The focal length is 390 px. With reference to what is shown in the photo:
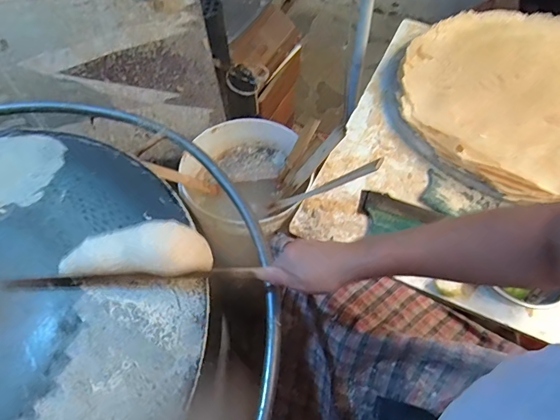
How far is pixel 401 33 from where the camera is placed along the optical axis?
1.065 m

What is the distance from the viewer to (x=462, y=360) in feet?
1.597

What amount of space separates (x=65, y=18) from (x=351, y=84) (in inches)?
32.65

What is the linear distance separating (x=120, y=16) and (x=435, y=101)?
0.697 m

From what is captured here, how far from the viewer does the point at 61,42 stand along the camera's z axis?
0.808m

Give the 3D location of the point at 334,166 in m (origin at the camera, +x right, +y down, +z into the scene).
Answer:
(0.123, -0.096, 0.848)

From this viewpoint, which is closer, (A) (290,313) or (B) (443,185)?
(A) (290,313)

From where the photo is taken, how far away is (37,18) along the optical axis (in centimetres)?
76.4

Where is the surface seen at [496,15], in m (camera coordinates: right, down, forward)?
(0.600, -0.536, 1.039)

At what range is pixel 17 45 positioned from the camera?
0.789 m

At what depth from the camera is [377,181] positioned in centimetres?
81.0

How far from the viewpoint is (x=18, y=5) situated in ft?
2.432

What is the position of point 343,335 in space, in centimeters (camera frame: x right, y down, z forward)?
(9.3, 18.1, 55.8)

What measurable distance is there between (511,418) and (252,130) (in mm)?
796

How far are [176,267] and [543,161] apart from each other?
2.474ft

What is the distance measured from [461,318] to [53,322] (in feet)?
1.833

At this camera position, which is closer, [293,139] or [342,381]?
[342,381]

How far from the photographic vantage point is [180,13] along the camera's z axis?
32.19 inches

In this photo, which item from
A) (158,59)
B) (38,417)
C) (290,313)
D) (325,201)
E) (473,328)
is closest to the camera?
(38,417)

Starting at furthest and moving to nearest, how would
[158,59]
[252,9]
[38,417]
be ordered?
[252,9] > [158,59] > [38,417]

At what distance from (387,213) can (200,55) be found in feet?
1.796

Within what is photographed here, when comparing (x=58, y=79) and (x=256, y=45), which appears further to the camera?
(x=256, y=45)

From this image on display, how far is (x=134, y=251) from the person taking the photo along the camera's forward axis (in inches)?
18.57
